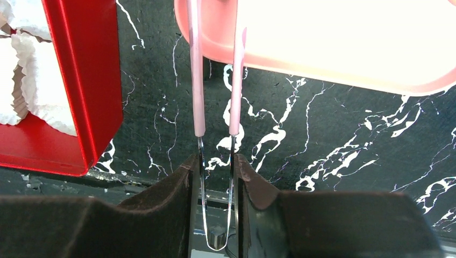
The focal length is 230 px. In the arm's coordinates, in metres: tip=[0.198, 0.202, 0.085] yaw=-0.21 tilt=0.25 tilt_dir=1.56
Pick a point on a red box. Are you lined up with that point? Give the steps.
Red box: pixel (38, 149)
Spot straight below the gripper: (222, 103)
Offset right in the image: about -0.145 m
Offset up in the image: about -0.019 m
Image right, in the arm's axes = (cos(yaw), sin(yaw)) = (cos(-0.21), sin(-0.21)) = (0.978, -0.208)
Image up, in the arm's axes = (-sin(yaw), cos(yaw)) = (0.208, 0.978)
Move = offset right * image right + offset up * image up = -0.145 * (0.978, -0.208) + (-0.019) * (0.208, 0.978) = (-0.146, 0.012) m
Goal = tip + move = (0.198, 0.202) + (-0.146, 0.012) = (0.052, 0.214) m
Length of the move = sqrt((-0.146)^2 + 0.012^2) = 0.146 m
Lined up (within 0.02 m)? 0.146 >= 0.02, so no
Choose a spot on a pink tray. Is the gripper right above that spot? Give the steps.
Pink tray: pixel (371, 44)
Spot straight below the gripper: (222, 103)
Offset right in the image: about 0.111 m
Offset up in the image: about 0.054 m
Image right, in the arm's axes = (cos(yaw), sin(yaw)) = (cos(-0.21), sin(-0.21)) = (0.978, -0.208)
Image up, in the arm's axes = (-sin(yaw), cos(yaw)) = (0.208, 0.978)
Move = offset right * image right + offset up * image up = 0.111 * (0.978, -0.208) + 0.054 * (0.208, 0.978) = (0.120, 0.030) m
Goal = tip + move = (0.198, 0.202) + (0.120, 0.030) = (0.318, 0.232) m
Length of the move = sqrt(0.120^2 + 0.030^2) = 0.124 m
Lined up (within 0.02 m)? 0.124 >= 0.02, so no
